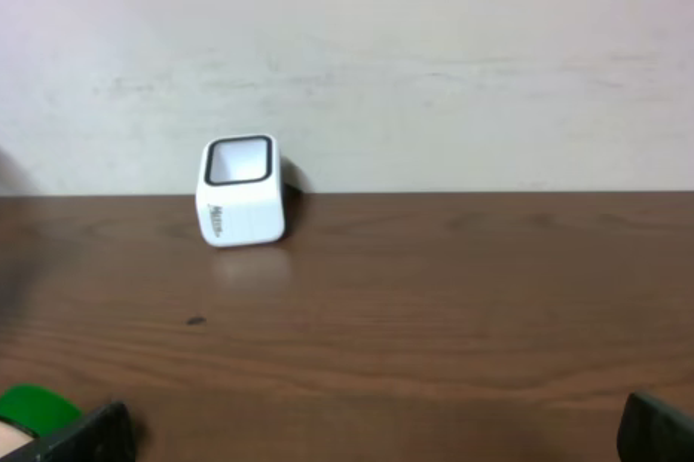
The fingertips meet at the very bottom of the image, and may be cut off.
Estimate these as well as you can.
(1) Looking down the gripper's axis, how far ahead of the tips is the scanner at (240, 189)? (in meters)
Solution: 0.407 meters
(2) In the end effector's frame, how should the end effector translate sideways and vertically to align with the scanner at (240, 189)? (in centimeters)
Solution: 13.4 centimeters to the left and 6.2 centimeters down
